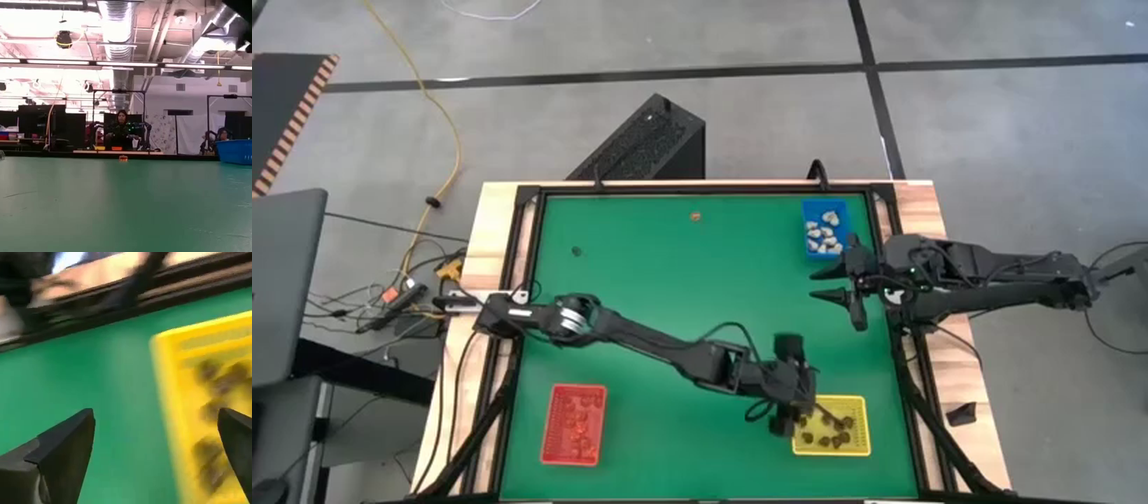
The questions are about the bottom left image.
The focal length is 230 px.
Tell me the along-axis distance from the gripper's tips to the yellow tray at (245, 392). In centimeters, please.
Something like 10.5 cm.
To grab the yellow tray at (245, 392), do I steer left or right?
Right for the yellow tray at (245, 392).
